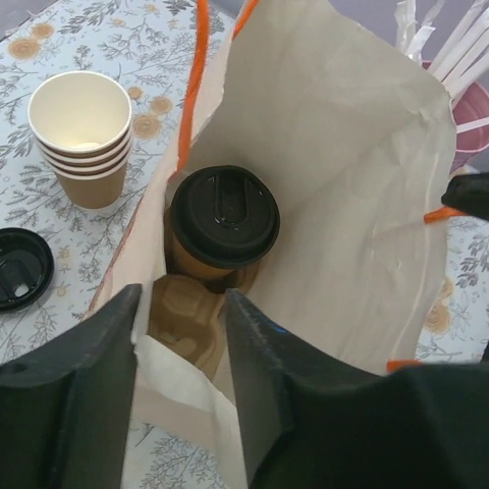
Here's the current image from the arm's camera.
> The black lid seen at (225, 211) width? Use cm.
Roughly 7.8 centimeters.
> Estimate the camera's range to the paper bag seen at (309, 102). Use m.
I'd estimate 0.250 meters.
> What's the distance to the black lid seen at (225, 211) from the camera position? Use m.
About 0.284 meters.
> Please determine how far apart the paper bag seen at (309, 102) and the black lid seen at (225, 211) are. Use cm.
That's roughly 8.9 centimeters.
